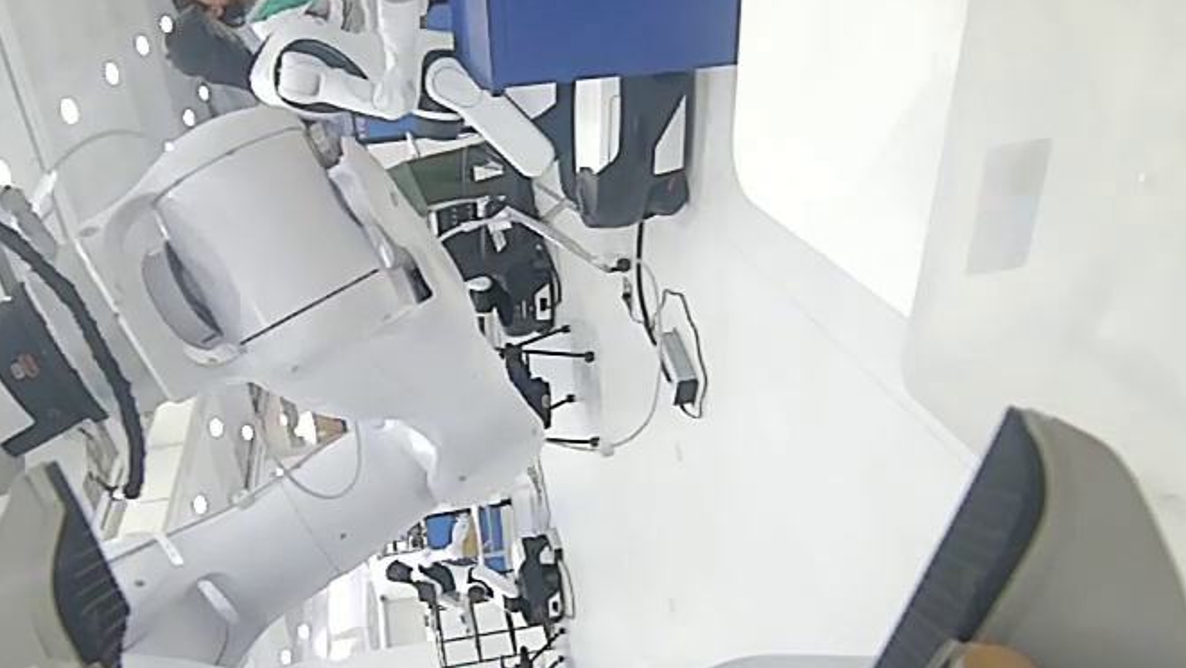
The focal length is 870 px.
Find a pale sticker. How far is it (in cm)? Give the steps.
Location: (1011, 203)
Edge pixels: (994, 271), (1020, 142)
Span in pixels = √((1020 − 994)² + (271 − 142)²) = 132 px
Real span ≈ 5.7 cm
Distance = focal length × real span / span in pixels = 870 × 5.7 / 132 = 37.6 cm
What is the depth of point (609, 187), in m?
2.24
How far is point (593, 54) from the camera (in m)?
1.35
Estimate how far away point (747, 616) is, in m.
2.42
